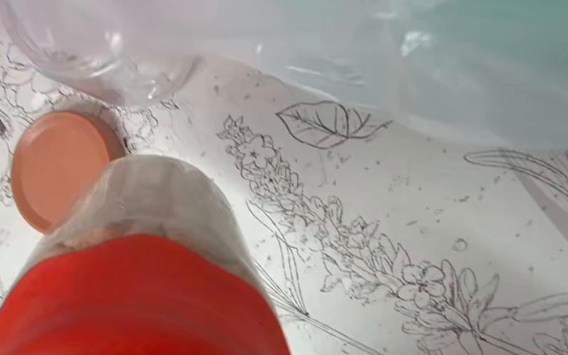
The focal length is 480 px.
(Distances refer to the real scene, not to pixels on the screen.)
(1) How long would a straight line from point x=189, y=283 to point x=4, y=326 be? Round it.
Solution: 0.04 metres.
(2) Give me the range from the camera to point x=55, y=324. Round it.
Solution: 0.07 metres.
(3) what is distance between point x=55, y=324 and point x=566, y=322
Round it.
Solution: 0.27 metres.
(4) What is the distance between point x=28, y=65 and point x=488, y=201, measured point to point? Round it.
Solution: 0.30 metres.
(5) In terms of distance to the camera, which is greater: point x=189, y=283 or point x=488, y=201?
Solution: Point x=488, y=201.
